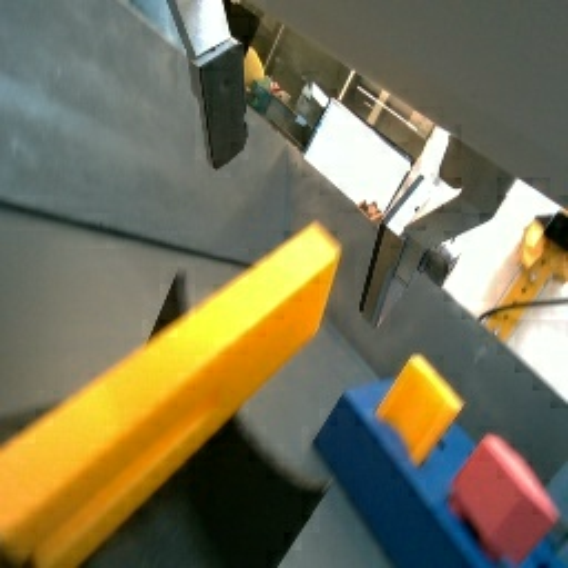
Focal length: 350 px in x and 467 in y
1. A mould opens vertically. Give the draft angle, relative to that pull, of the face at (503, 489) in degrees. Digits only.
2
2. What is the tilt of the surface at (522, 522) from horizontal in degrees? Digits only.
89
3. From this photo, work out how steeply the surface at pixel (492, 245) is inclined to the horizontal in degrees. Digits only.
76
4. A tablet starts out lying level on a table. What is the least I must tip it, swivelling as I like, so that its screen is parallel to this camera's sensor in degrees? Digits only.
74
